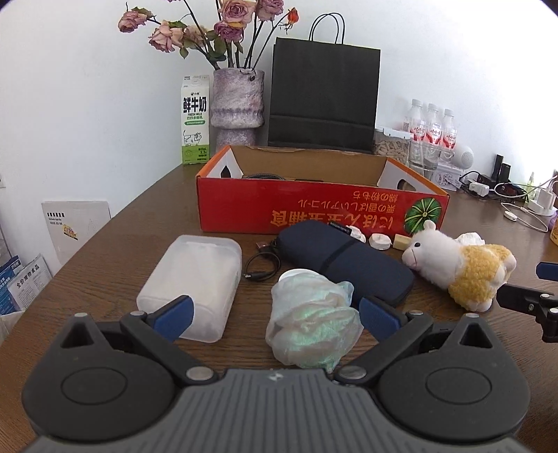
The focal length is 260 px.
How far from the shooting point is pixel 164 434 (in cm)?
3.6

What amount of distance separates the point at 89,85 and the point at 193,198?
65.3 cm

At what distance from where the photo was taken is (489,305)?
18.1 centimetres

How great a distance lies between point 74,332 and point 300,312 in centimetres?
11.2

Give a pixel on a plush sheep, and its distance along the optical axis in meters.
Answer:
(460, 268), 0.196 meters

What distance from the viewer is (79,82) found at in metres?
0.56

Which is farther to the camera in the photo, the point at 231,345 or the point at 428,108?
the point at 428,108

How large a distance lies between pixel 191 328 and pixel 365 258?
155mm

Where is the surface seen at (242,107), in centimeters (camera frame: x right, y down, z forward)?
(-7.6, -28.0, 52.7)

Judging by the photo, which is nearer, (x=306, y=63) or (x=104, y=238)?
(x=104, y=238)

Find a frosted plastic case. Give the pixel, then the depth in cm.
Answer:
(194, 280), 17.4 cm

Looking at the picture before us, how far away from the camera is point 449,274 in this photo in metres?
0.21

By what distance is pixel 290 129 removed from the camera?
56.1cm

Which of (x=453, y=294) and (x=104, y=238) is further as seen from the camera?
(x=104, y=238)

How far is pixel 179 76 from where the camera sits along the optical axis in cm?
59.1

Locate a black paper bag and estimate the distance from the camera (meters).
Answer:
(324,93), 0.524 meters

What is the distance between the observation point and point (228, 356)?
160mm

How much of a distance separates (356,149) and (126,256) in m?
0.53

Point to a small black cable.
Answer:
(262, 266)

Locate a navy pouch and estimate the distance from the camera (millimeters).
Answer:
[344,264], 216 millimeters

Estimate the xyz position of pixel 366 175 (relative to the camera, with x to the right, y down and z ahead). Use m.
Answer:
(0.178, -0.116, 0.493)

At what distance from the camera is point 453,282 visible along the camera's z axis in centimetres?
20.4

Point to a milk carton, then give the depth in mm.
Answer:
(195, 120), 564 mm
